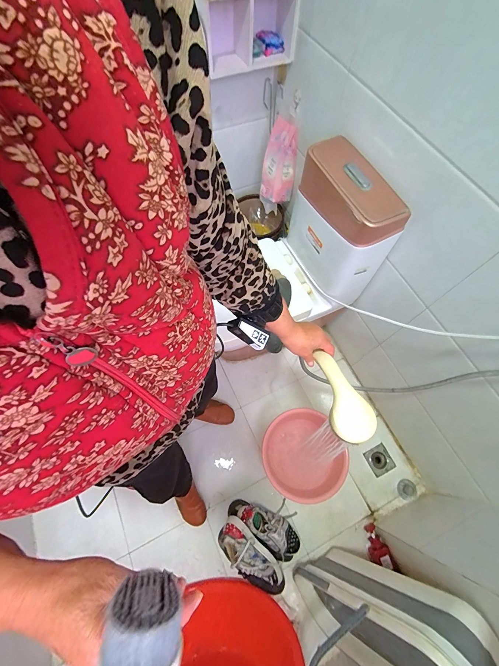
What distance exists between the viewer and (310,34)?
0.822m

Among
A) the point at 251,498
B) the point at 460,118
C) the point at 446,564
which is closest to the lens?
the point at 460,118

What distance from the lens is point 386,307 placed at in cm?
93.6

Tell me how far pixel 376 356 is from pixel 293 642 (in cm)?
93.7

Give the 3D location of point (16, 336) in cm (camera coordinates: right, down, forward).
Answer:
(-11.2, 0.2, 13.1)

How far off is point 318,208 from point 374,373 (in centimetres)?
70.7

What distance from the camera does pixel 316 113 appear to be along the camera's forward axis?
90.9cm

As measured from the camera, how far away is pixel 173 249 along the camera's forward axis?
0.158 m

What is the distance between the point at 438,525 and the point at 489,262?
828mm

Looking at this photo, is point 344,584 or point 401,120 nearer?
point 401,120

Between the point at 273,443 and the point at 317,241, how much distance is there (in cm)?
80.8

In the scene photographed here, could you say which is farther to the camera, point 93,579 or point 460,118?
point 460,118

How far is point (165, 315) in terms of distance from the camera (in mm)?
172

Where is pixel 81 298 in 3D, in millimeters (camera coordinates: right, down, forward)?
(-69, -14, 113)

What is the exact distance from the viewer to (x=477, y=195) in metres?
0.574

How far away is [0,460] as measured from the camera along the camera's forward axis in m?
0.151

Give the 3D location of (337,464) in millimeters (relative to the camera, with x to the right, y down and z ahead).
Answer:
(349, 522, 1078)

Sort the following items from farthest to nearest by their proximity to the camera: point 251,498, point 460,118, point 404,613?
point 251,498
point 404,613
point 460,118

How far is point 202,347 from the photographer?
25.0 centimetres

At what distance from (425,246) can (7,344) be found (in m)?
0.898

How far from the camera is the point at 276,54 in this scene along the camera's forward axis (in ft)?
3.022

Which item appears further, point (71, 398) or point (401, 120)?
point (401, 120)

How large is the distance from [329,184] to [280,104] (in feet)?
1.764
